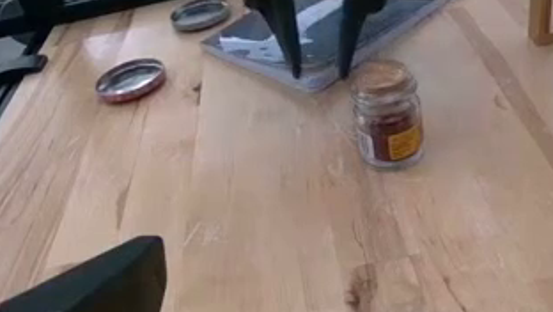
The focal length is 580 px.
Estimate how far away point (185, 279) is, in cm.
32.1
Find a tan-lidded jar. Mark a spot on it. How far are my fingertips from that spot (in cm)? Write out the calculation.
Where the fingertips would meet: at (376, 266), depth ≈ 10.9 cm
Tan-lidded jar: at (385, 100), depth ≈ 33.0 cm
Ahead = object depth - fingertip depth = 33.0 - 10.9 = 22.1 cm
Right of the fingertips ≈ 2.7 cm
Down from the fingertips ≈ -5.7 cm
Total distance = √(ahead² + right² + down²) = √(22.1² + 2.7² + (-5.7)²) = 23.0 cm
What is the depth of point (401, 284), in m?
0.291
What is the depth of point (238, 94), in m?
0.460
